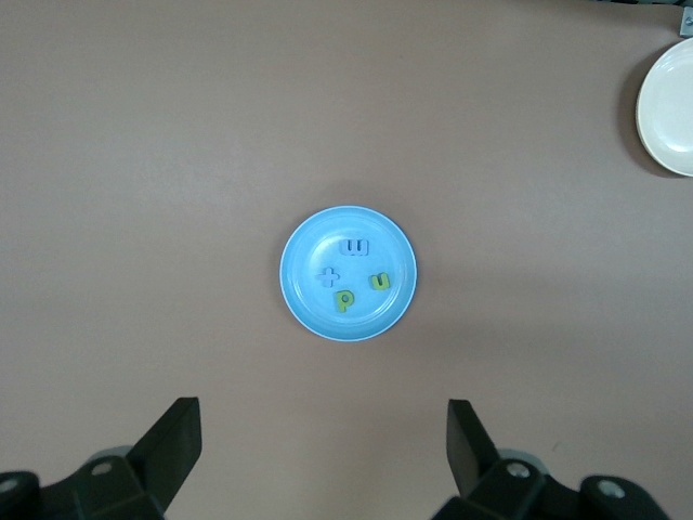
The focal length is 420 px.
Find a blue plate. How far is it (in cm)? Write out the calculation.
Position in the image: (369, 315)
Edge pixels: (279, 274), (416, 274)
Apparent size = 416 - 279 = 137 px
Real size: about 19.9 cm
Distance from the camera = focal length * real size / apparent size = 420 * 19.9 / 137 = 61.0 cm
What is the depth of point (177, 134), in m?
0.611
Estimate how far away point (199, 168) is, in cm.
61.6
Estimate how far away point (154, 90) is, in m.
0.604
